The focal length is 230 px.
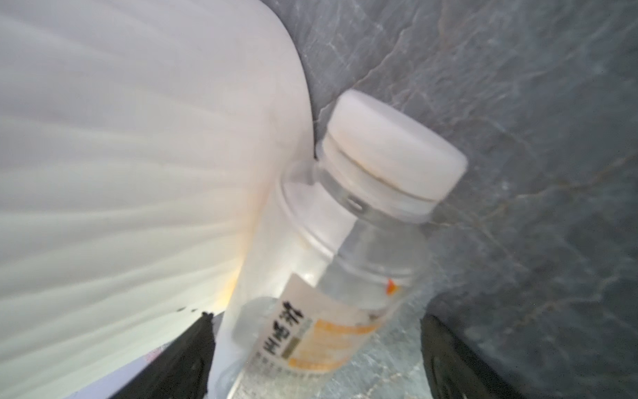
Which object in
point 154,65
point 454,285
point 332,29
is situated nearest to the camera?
point 154,65

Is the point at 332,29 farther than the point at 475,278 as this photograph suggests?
Yes

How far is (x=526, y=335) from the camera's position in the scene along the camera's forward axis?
0.253 ft

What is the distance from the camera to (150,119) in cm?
6.5

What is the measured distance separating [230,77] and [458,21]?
0.268 feet

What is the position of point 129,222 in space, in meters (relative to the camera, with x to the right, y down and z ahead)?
(-0.053, 0.006, 0.065)

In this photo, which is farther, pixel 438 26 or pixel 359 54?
pixel 359 54

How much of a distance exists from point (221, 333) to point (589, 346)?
13.1 centimetres

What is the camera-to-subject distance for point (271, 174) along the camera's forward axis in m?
0.099

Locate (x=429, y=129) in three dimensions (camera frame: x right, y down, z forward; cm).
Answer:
(4.2, -2.5, 9.0)

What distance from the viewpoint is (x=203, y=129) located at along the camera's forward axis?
0.074 m

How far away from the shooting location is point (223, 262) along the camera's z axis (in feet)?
0.314

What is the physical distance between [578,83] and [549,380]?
0.083 meters

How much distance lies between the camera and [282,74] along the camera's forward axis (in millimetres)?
104

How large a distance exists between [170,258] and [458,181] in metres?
0.102

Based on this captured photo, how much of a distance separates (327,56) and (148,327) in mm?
137

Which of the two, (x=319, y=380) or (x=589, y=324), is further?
(x=319, y=380)

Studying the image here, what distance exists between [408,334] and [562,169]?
0.080 meters

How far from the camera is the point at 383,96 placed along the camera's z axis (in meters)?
0.101

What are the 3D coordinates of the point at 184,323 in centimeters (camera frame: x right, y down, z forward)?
(-5.9, 5.1, 10.4)

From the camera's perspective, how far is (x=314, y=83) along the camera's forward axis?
0.128m

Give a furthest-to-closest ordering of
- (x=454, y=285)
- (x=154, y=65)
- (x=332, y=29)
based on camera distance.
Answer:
(x=332, y=29), (x=454, y=285), (x=154, y=65)

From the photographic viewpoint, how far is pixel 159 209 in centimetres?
6.9
